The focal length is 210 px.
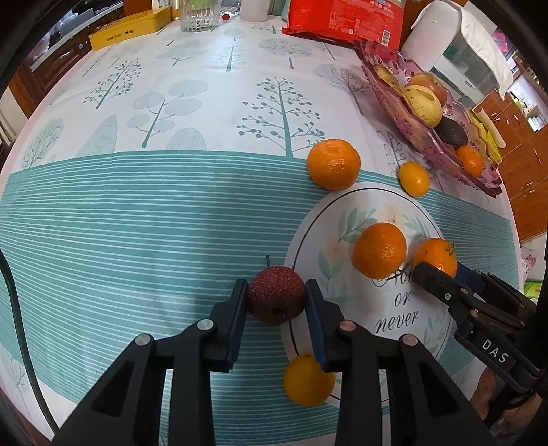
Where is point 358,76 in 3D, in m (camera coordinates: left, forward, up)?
(-0.137, 0.247, 0.249)

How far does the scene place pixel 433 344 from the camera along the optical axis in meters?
0.141

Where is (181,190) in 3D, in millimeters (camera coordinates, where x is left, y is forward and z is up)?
(66, 141, 31)

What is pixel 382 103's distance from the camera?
18.0 cm

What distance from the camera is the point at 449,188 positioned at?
0.210 meters

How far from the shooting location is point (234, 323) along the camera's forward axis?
79 mm

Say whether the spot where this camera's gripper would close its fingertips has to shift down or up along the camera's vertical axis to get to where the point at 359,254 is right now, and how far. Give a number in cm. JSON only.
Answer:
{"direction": "up", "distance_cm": 2.0}

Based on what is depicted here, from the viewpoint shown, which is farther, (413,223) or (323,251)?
(413,223)

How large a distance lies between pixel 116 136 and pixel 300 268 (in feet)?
0.672

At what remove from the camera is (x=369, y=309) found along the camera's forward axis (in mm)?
141

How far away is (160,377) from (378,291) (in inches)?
6.06

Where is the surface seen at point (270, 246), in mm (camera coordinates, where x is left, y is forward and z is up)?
(1, 142, -9)

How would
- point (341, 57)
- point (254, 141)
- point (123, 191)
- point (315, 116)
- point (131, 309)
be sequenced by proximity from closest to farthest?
point (131, 309) < point (123, 191) < point (254, 141) < point (315, 116) < point (341, 57)

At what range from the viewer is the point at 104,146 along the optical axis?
0.139 m

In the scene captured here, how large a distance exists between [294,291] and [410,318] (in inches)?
4.88

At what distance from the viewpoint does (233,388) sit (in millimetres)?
109

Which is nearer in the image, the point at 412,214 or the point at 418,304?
the point at 418,304

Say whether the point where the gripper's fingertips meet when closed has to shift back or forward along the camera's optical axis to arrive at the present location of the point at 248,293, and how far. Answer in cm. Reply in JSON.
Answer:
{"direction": "back", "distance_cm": 2.2}

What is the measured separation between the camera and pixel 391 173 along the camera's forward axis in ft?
0.614

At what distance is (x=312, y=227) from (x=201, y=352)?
113 millimetres

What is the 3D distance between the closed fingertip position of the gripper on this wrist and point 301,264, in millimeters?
26

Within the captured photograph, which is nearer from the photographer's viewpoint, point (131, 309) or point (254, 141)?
point (131, 309)

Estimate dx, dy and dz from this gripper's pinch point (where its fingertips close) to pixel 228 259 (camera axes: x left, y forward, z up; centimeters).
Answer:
(2.8, 0.4, 1.8)

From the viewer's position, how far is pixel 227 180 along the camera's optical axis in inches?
5.92

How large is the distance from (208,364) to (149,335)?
0.026 m

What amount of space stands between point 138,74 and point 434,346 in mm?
466

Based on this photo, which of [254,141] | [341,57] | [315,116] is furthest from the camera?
[341,57]
